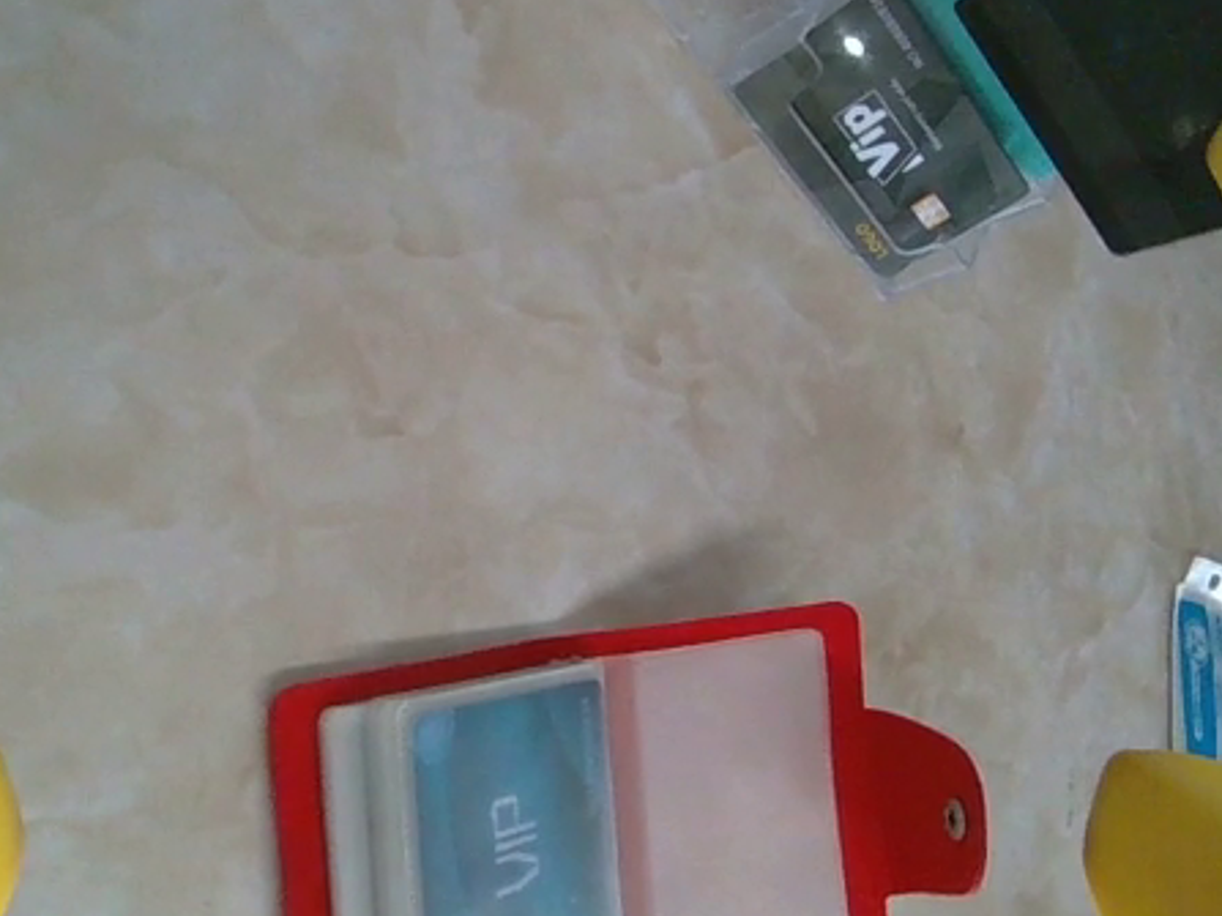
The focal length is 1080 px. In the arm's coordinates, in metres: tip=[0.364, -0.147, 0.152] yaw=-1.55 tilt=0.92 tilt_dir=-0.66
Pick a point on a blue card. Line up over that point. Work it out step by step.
Blue card: pixel (507, 851)
Spot straight below the gripper: (76, 712)
Offset right in the image ≈ 0.088 m
Offset up in the image ≈ -0.032 m
Image right, in the arm's axes = (cos(yaw), sin(yaw)) = (cos(-1.55), sin(-1.55)) = (0.021, -1.000)
Image up, in the arm's axes = (-sin(yaw), cos(yaw)) = (1.000, 0.021)
Move = offset right × image right + offset up × image up = 0.088 × (0.021, -1.000) + (-0.032) × (1.000, 0.021) = (-0.030, -0.089) m
Goal = tip + move = (0.364, -0.147) + (-0.030, -0.089) = (0.334, -0.236) m
Length of the move = √((-0.030)² + (-0.089)²) = 0.094 m
Already lined up (within 0.02 m)? 0.094 ≥ 0.02, so no
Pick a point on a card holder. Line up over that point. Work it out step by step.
Card holder: pixel (736, 840)
Spot straight below the gripper: (76, 712)
Offset right in the image ≈ 0.158 m
Offset up in the image ≈ -0.036 m
Image right, in the arm's axes = (cos(yaw), sin(yaw)) = (cos(-1.55), sin(-1.55)) = (0.021, -1.000)
Image up, in the arm's axes = (-sin(yaw), cos(yaw)) = (1.000, 0.021)
Move = offset right × image right + offset up × image up = 0.158 × (0.021, -1.000) + (-0.036) × (1.000, 0.021) = (-0.033, -0.159) m
Goal = tip + move = (0.364, -0.147) + (-0.033, -0.159) = (0.331, -0.306) m
Length of the move = √((-0.033)² + (-0.159)²) = 0.162 m
Already lined up (within 0.02 m)? 0.162 ≥ 0.02, so no
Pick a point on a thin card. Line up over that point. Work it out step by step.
Thin card: pixel (1124, 58)
Spot straight below the gripper: (76, 712)
Offset right in the image ≈ 0.192 m
Offset up in the image ≈ 0.151 m
Image right, in the arm's axes = (cos(yaw), sin(yaw)) = (cos(-1.55), sin(-1.55)) = (0.021, -1.000)
Image up, in the arm's axes = (-sin(yaw), cos(yaw)) = (1.000, 0.021)
Move = offset right × image right + offset up × image up = 0.192 × (0.021, -1.000) + 0.151 × (1.000, 0.021) = (0.155, -0.189) m
Goal = tip + move = (0.364, -0.147) + (0.155, -0.189) = (0.519, -0.336) m
Length of the move = √(0.155² + (-0.189)²) = 0.244 m
Already lined up (within 0.02 m)? 0.244 ≥ 0.02, so no
